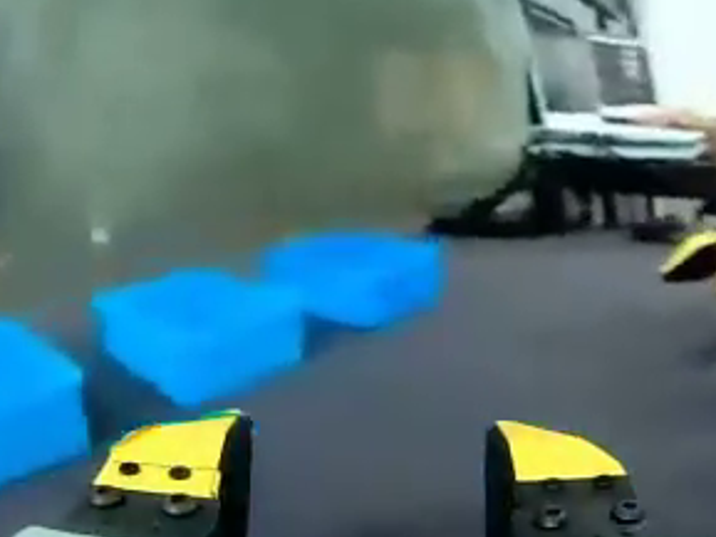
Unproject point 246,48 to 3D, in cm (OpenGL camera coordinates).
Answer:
(-16.7, 32.0, -71.2)

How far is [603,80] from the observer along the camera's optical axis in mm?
1285

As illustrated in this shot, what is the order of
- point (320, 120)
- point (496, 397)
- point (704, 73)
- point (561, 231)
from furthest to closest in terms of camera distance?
point (704, 73) → point (320, 120) → point (561, 231) → point (496, 397)

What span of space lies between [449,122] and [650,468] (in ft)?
3.355

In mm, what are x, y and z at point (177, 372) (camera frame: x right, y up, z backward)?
(-118, -70, -328)

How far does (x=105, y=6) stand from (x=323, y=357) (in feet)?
1.627

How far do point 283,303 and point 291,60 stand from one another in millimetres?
520

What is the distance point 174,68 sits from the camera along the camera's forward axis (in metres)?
0.628

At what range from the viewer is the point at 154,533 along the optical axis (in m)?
0.067

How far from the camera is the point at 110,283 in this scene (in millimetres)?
609

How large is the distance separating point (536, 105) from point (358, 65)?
0.325m

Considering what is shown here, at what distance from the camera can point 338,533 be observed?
0.214 metres

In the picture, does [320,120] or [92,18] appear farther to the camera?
[320,120]

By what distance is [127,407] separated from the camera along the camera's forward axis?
33.3 centimetres

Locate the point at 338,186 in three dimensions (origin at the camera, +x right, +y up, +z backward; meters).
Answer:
(-0.034, 0.140, -0.896)

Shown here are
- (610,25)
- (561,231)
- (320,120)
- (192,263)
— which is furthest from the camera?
(610,25)

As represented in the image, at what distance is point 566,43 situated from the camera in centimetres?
92.0

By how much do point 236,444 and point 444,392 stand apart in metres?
0.249

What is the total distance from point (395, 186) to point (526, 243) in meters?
0.361

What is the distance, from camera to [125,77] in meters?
0.578

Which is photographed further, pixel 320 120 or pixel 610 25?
pixel 610 25

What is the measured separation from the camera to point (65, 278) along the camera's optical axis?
562mm

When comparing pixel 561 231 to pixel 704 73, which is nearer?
pixel 561 231
